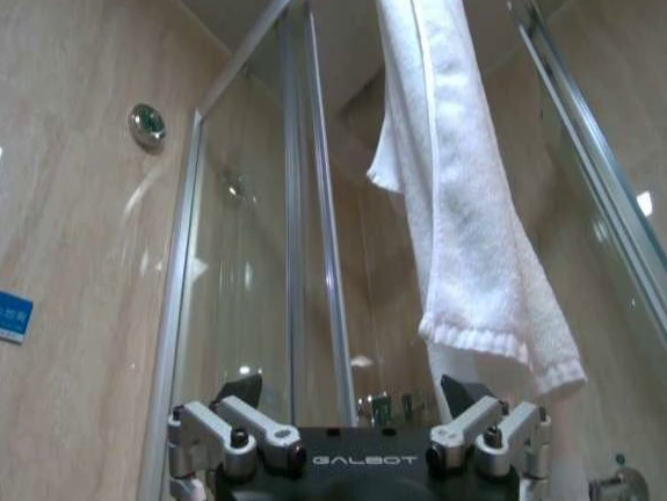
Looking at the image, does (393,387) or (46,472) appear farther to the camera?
(393,387)

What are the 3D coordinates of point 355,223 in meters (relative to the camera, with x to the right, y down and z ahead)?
(0.101, -0.093, 1.736)

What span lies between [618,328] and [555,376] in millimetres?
905

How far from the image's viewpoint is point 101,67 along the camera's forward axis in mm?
953

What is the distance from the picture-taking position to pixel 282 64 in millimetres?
860

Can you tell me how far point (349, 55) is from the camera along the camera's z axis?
1.099 m

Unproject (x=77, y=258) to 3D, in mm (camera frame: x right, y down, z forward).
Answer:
(-510, 11, 749)

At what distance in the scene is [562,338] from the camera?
1.115 ft

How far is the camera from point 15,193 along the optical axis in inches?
27.85

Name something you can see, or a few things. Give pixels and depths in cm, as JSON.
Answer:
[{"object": "hanging white terry towel", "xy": [468, 209], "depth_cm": 36.8}]

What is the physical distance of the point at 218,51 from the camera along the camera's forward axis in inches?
52.96

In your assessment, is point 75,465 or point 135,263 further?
point 135,263

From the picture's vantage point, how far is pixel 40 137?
777mm

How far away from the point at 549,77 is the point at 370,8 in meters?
0.462

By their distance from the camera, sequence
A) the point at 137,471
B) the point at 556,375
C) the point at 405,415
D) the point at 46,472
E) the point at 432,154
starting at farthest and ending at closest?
1. the point at 405,415
2. the point at 137,471
3. the point at 46,472
4. the point at 432,154
5. the point at 556,375

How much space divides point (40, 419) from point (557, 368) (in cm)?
75.2

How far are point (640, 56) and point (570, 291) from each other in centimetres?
60.4

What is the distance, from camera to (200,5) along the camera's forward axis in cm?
127.1
